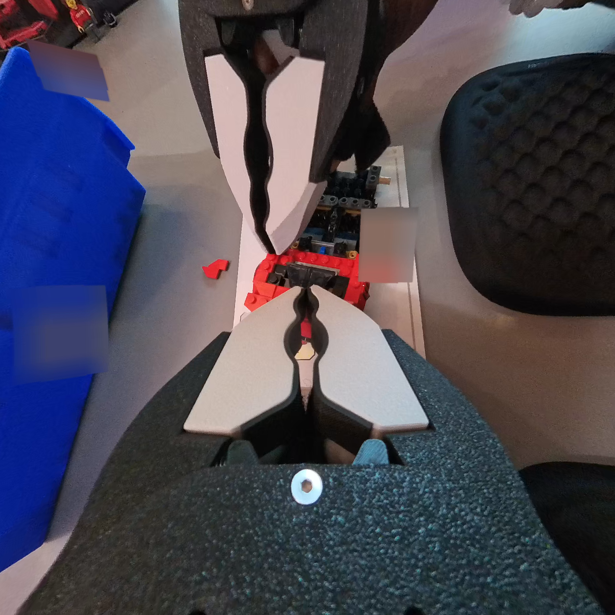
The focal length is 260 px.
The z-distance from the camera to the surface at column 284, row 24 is 9.3 centimetres.
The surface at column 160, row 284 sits 20.6 centimetres from the camera.
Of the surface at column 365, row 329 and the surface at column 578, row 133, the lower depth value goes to the surface at column 365, row 329.
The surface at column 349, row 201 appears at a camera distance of 18.3 centimetres.
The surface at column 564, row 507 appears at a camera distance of 11.5 centimetres.
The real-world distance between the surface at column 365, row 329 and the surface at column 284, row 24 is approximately 11.4 centimetres.
